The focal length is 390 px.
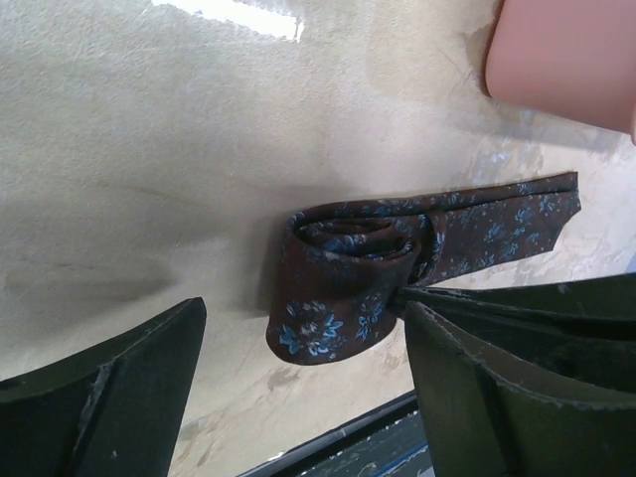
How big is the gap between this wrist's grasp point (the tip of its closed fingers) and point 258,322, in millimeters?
57

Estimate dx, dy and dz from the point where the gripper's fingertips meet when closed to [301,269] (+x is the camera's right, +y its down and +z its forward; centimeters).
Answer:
(-0.1, -1.3, 1.3)

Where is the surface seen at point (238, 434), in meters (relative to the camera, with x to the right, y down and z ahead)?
(-0.050, 0.112, 0.223)

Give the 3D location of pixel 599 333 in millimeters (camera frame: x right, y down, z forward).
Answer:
(96, 32, 134)

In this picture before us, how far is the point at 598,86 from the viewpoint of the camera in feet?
0.55

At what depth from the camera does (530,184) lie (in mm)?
304

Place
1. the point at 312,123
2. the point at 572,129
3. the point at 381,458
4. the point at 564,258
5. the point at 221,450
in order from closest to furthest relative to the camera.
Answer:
the point at 312,123 → the point at 221,450 → the point at 572,129 → the point at 381,458 → the point at 564,258

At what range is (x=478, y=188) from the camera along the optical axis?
266 millimetres

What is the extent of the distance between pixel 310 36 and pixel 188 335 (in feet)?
0.39

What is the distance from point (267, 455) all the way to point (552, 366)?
0.626 ft

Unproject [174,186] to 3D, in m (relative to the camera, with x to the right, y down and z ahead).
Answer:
(-0.055, -0.020, 0.143)

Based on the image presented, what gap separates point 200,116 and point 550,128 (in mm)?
272

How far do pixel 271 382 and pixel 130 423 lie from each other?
5.47 inches

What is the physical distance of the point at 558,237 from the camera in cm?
38.0

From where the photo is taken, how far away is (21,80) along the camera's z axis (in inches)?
4.15

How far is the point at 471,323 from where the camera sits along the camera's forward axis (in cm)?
16.0

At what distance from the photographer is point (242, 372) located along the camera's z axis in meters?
0.20

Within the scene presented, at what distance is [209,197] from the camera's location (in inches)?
6.01

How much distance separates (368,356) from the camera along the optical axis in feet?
0.90

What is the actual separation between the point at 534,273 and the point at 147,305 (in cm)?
38.4

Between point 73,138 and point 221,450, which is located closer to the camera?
point 73,138

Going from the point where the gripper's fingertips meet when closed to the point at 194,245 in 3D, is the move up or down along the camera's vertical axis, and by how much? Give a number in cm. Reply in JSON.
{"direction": "up", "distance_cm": 2.3}

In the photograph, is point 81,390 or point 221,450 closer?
point 81,390

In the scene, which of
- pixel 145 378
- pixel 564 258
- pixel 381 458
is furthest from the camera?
pixel 564 258

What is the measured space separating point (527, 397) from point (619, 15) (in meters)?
0.18

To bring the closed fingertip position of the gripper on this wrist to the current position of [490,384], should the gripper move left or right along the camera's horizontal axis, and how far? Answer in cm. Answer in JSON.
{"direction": "right", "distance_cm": 4.0}
